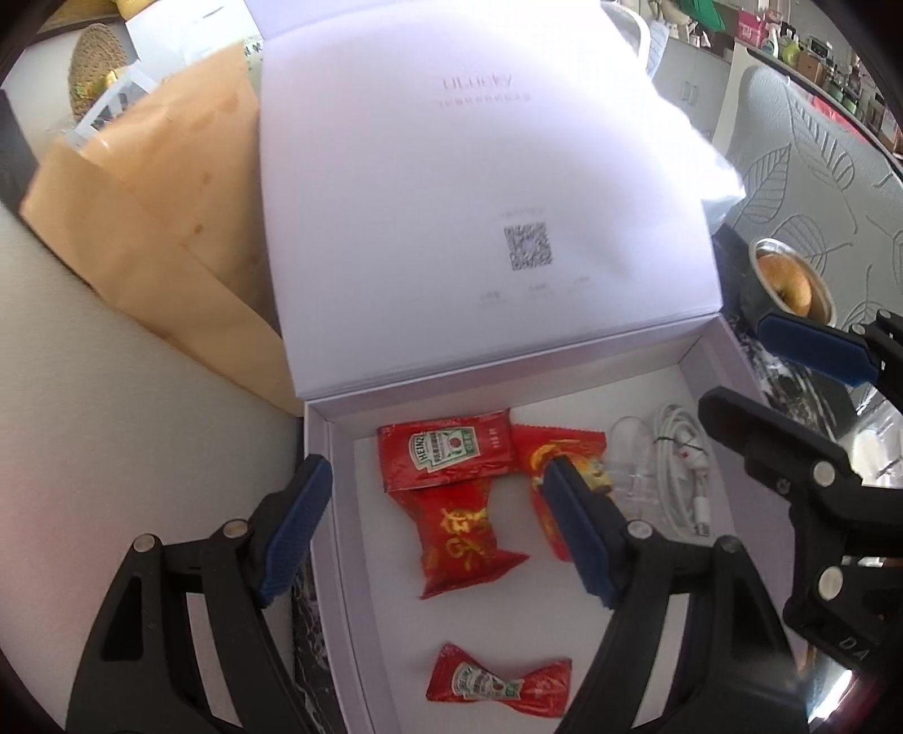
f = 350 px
Operator: What distance is there between the small candy near (x=462, y=554) and the white box near (x=525, y=620)? Tell me briefly.
Robot: Best guess: 5.7cm.
Operator: What is the true length of the red Heinz ketchup packet near (x=450, y=449), not its size in pixels? Answer in a sentence.
Robot: It measures roughly 6.8cm.
Operator: Is the red Heinz ketchup packet near (x=450, y=449) or is the small candy near (x=462, y=554) the farther one from the camera? Answer in a sentence.
Robot: I'd go with the red Heinz ketchup packet.
